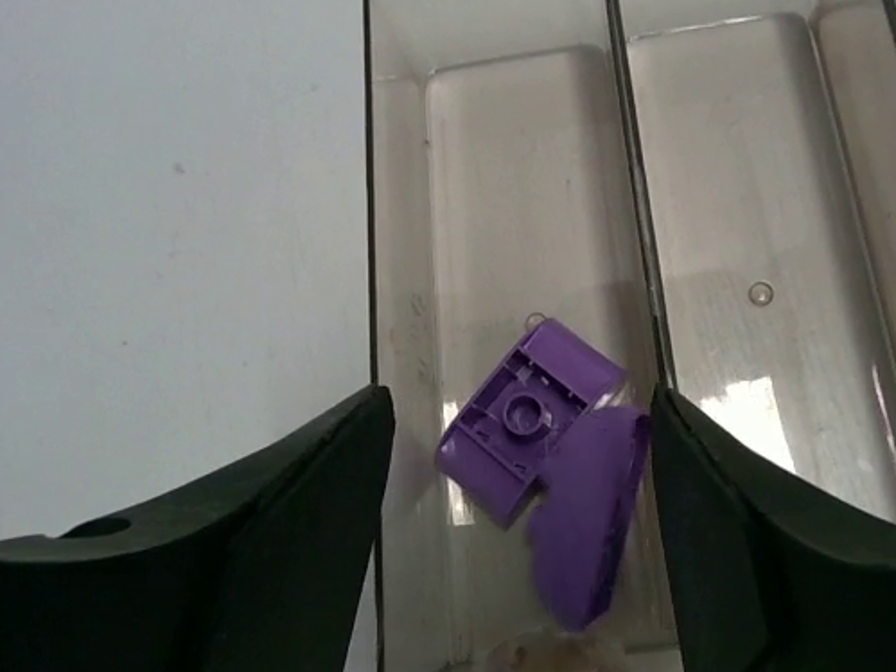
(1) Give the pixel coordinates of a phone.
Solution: I can't find the phone in this picture.
(2) Where in the image do you see any containers, and how far from the camera (in centimeters)?
Solution: x=514, y=157, 27.2 cm
